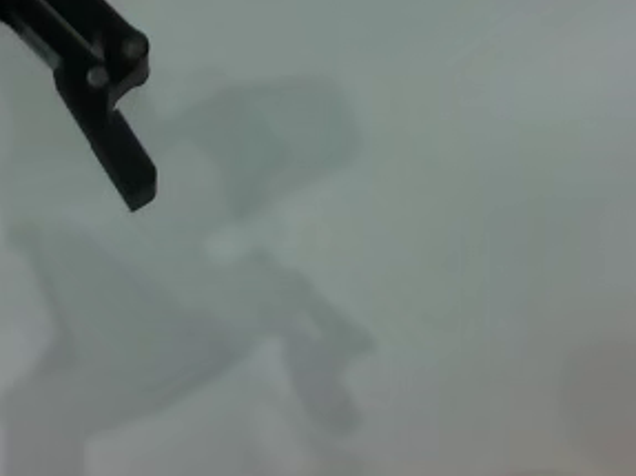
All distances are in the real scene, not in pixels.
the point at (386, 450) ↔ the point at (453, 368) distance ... 3.3 cm
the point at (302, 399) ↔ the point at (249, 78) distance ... 14.6 cm
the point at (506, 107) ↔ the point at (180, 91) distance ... 11.8 cm
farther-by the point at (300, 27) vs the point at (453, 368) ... 11.5 cm
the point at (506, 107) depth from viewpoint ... 45.5 cm
